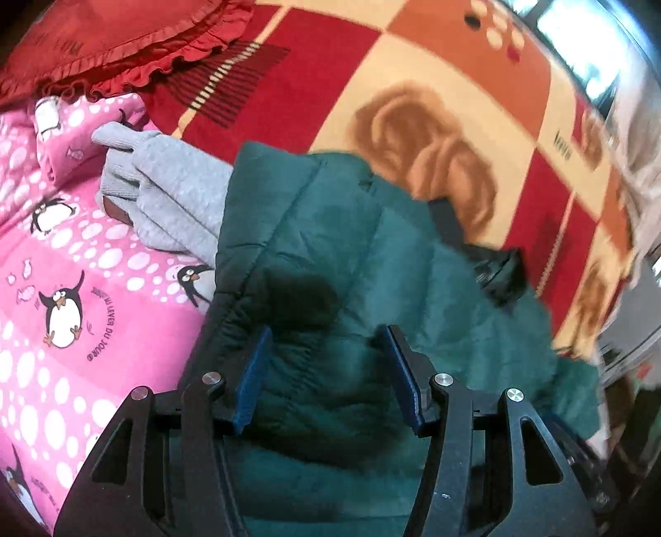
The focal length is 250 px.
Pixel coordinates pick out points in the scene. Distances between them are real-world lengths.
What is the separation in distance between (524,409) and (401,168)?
244 millimetres

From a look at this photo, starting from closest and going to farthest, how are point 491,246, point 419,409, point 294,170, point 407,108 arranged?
point 419,409 < point 294,170 < point 407,108 < point 491,246

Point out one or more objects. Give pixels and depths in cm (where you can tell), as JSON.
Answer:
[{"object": "pink penguin blanket", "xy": [62, 309]}, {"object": "grey knit garment", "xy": [166, 198], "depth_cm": 15.2}]

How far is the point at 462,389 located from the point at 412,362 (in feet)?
0.079

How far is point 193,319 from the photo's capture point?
0.485ft

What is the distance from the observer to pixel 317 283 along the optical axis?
13.3cm

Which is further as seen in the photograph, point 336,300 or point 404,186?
point 404,186

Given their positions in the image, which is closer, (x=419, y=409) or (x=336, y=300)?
(x=419, y=409)

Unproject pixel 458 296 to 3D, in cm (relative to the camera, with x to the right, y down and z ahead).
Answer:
(9.7, 1.9, 17.1)

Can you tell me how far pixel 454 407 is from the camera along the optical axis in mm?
63

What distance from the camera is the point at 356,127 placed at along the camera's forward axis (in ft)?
0.754

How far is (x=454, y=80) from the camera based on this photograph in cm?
21.6

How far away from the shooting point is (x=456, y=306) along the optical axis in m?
0.166

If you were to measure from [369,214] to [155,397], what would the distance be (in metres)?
0.154

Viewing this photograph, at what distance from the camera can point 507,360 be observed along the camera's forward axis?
17.4 cm

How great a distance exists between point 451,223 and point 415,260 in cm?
10.8

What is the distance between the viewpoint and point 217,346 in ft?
0.374

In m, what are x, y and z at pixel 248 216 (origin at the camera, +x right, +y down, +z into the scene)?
(-0.044, -0.031, 0.135)
